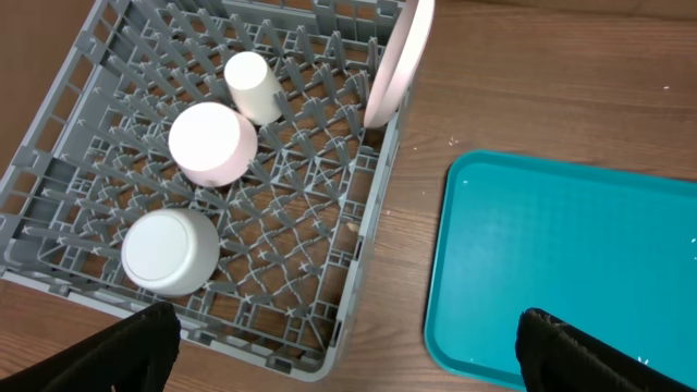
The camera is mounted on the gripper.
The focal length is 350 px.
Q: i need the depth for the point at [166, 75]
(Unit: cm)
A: About 58.4 cm from the camera.
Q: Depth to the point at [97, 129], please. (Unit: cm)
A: I'd estimate 54.3 cm.
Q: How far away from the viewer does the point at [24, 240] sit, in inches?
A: Maybe 19.8 in.
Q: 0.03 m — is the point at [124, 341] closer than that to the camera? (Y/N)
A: N
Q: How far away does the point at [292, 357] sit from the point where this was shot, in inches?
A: It's roughly 17.0 in from the lens.
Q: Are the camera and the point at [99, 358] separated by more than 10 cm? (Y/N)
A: N
